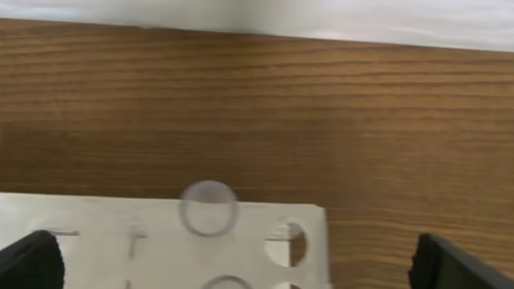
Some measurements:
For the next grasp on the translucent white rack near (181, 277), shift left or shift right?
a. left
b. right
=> a
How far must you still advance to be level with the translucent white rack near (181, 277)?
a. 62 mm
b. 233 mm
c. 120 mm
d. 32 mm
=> d
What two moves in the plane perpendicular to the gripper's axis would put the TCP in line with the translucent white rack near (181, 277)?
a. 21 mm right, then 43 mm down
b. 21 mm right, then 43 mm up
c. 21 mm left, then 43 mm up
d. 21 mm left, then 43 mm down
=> d
